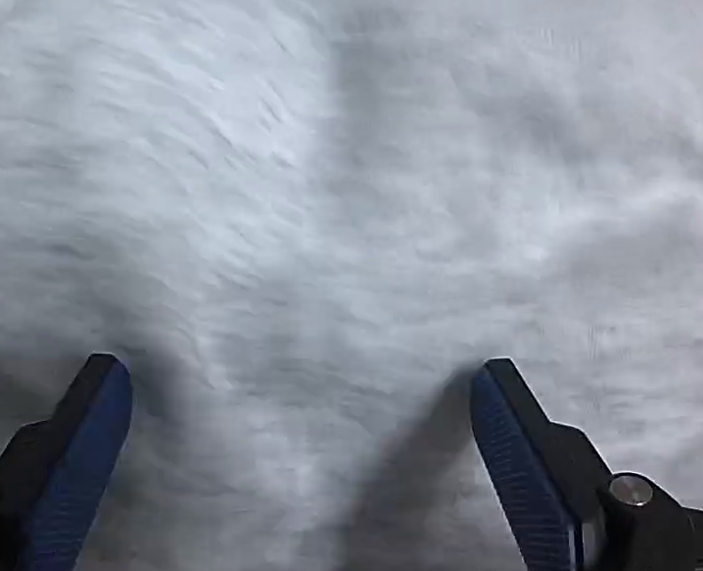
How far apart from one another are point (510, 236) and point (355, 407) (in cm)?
5.7

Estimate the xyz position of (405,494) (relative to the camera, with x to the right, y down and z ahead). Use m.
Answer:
(0.012, 0.045, 0.125)

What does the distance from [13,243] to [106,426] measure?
0.055 m

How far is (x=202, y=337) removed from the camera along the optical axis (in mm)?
128

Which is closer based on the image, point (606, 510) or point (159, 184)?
point (606, 510)

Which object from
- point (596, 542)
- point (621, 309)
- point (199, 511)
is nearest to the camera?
point (596, 542)

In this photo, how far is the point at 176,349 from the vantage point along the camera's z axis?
0.412 feet

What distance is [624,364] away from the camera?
138 mm

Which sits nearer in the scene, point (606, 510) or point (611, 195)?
point (606, 510)

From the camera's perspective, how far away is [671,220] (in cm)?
15.3

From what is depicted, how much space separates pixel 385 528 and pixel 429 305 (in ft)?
0.168

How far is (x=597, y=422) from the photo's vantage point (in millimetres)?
133

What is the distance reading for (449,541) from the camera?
12.1cm

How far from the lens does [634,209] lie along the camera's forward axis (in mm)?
153

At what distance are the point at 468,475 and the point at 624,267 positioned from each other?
6.7 centimetres

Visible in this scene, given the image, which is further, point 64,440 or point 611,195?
point 611,195

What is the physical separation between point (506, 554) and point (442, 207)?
0.083m

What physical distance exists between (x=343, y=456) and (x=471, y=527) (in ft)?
0.106

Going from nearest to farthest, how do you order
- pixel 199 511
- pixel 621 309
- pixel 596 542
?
1. pixel 596 542
2. pixel 199 511
3. pixel 621 309

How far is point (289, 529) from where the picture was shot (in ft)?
0.390

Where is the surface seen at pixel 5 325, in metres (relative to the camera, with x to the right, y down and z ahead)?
(-0.078, 0.011, 0.122)

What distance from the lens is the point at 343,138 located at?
0.490ft

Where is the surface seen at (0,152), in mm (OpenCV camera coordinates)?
(-88, -31, 131)
